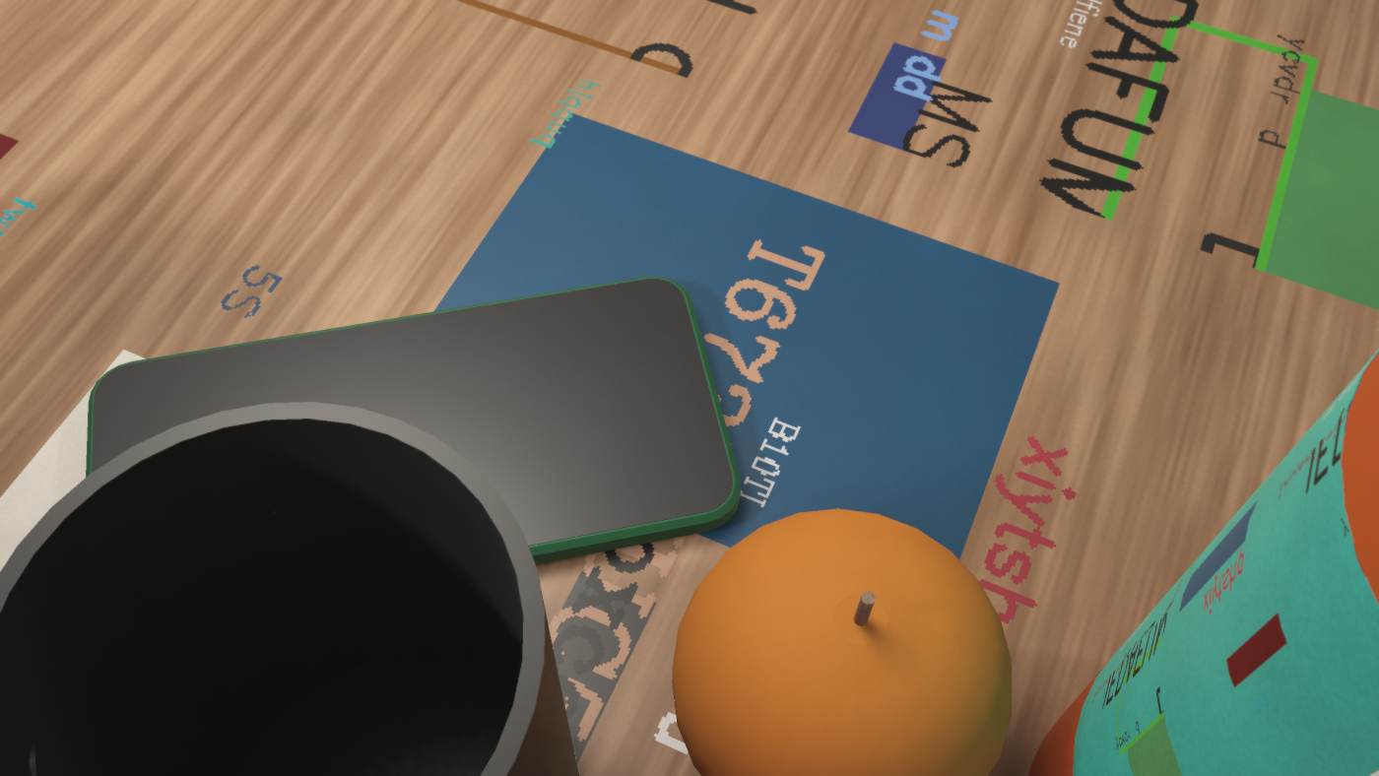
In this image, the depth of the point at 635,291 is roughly 13.0 in.
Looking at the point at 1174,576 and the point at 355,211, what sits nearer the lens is the point at 1174,576.
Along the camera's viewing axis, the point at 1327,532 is 5.7 in out.
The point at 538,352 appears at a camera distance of 12.6 in.
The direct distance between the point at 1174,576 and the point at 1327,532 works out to 6.4 in.
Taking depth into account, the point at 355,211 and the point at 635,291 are 3.4 in apart.
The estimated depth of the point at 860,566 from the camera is 9.2 in.
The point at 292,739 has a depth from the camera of 10.7 in.
